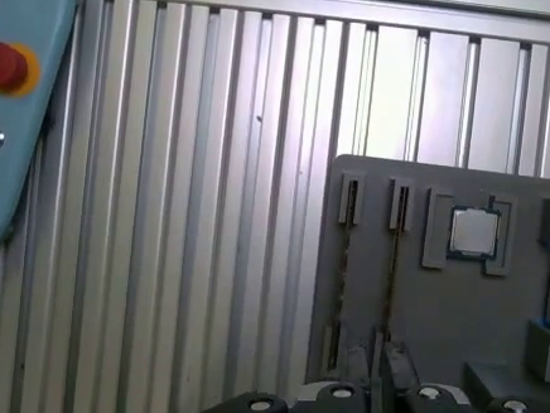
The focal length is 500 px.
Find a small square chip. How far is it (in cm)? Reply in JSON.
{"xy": [476, 233], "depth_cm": 35.8}
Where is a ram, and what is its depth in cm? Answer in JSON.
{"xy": [392, 279], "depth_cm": 36.2}
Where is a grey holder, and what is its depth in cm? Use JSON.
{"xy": [439, 308], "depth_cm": 37.0}
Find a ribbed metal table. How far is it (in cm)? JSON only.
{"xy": [187, 210], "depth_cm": 37.3}
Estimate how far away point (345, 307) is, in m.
0.368
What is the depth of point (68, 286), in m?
0.372
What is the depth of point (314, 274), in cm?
37.4
